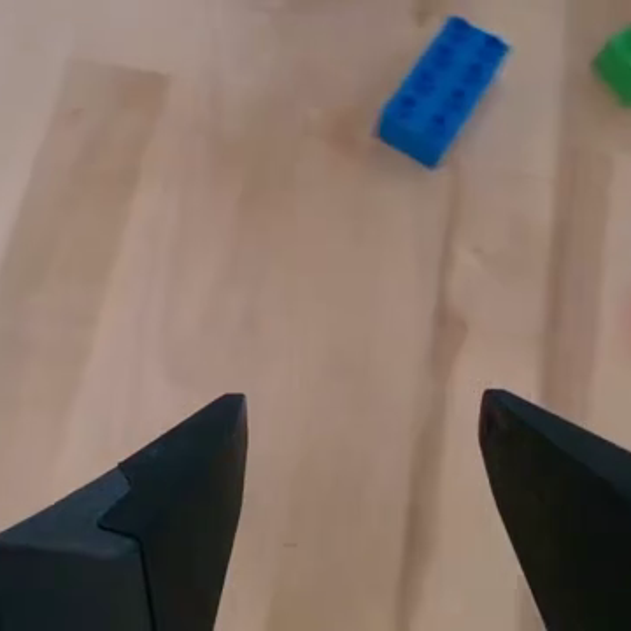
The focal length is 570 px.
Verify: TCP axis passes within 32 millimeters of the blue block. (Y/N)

N

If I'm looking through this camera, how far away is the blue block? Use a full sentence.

From the look of it, the blue block is 244 millimeters from the camera.

